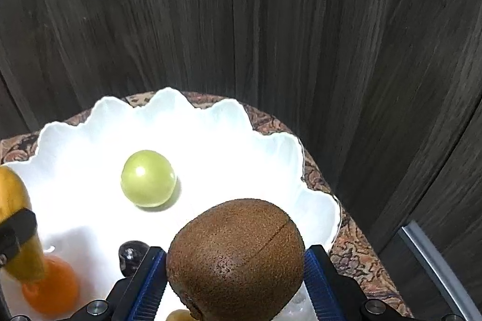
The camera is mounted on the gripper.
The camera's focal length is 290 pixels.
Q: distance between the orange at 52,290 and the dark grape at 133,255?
about 70 mm
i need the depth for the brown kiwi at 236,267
about 98 mm
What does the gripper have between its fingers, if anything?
It is holding a brown, kiwi-like fruit.
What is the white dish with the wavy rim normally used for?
Holding or serving food
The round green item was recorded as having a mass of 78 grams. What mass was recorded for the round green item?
78 grams
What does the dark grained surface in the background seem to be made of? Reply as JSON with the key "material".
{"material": "wood or wood-effect panel"}
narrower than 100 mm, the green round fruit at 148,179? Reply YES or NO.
YES
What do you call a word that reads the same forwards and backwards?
It is called a palindrome.
